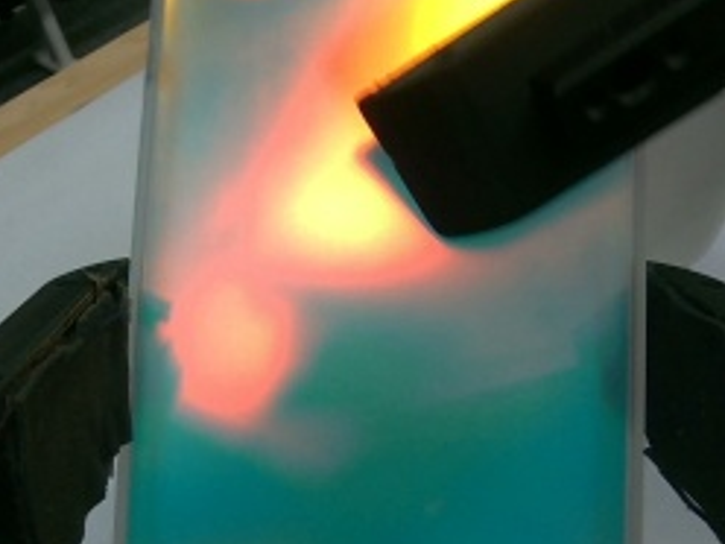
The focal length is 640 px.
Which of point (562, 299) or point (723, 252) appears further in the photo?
point (723, 252)

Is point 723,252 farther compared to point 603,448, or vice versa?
point 723,252

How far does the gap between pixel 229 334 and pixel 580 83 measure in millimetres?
51

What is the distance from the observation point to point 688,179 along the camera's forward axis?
240 mm

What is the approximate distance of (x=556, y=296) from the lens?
3.31 inches

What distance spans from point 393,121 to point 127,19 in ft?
7.18

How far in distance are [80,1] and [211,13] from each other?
237.2 cm

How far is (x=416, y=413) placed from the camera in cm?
8.2

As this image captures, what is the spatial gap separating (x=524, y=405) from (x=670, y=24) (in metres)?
0.05

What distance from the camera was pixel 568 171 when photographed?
0.07 metres

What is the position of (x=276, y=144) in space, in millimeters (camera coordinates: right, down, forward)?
(-11, -17, 83)

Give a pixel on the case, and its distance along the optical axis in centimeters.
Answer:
(387, 410), 8.2 centimeters

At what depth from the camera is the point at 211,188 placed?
0.08 metres

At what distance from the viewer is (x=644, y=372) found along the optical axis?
8.6 cm

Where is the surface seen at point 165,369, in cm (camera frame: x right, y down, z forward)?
(-2.6, 1.3, 8.0)

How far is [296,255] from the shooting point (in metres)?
0.08

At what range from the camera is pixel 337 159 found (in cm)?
8.3
